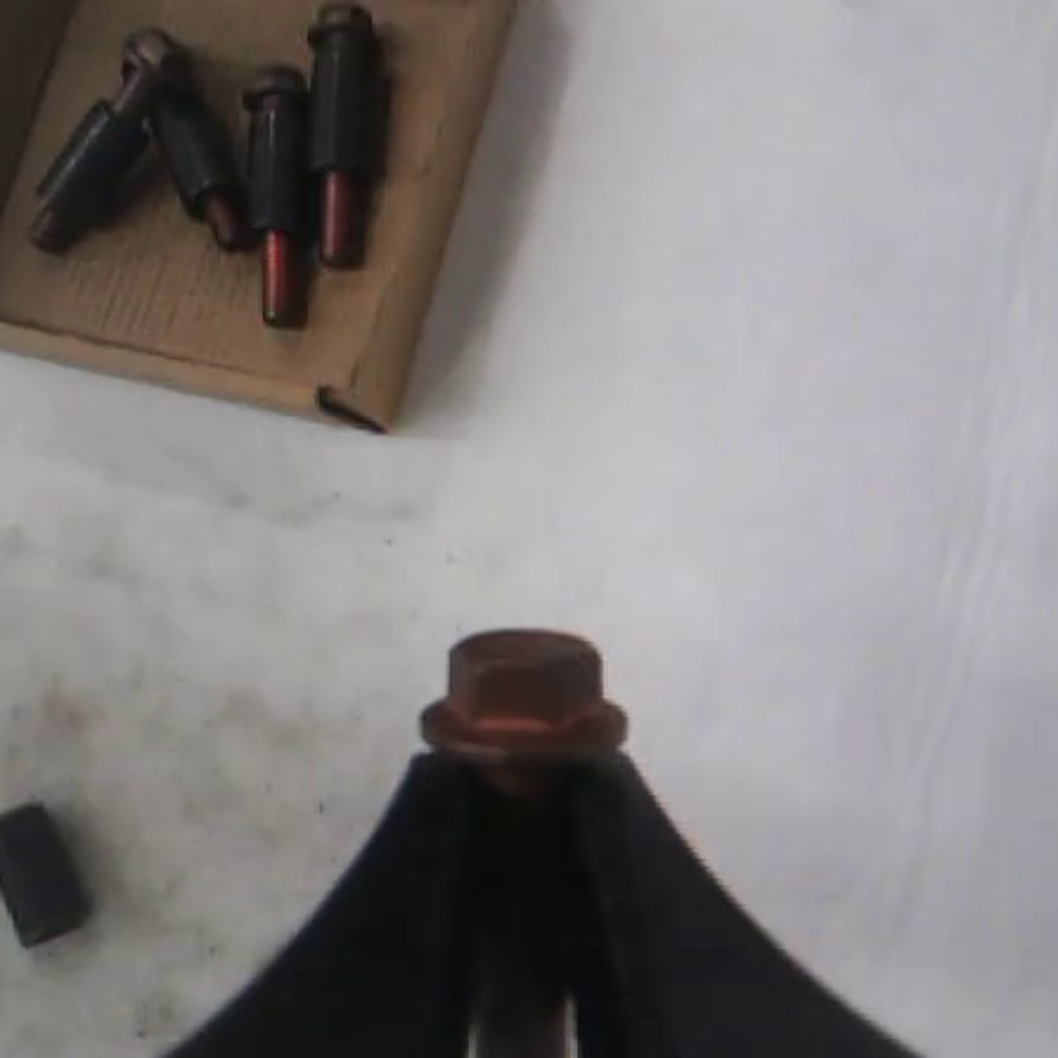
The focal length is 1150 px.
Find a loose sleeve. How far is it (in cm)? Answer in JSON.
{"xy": [36, 874], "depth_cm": 30.5}
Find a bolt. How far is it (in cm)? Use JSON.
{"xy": [521, 692], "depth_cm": 10.5}
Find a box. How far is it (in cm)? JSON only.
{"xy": [121, 356], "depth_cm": 29.7}
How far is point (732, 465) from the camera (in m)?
0.288
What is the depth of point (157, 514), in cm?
33.2
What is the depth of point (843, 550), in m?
0.277
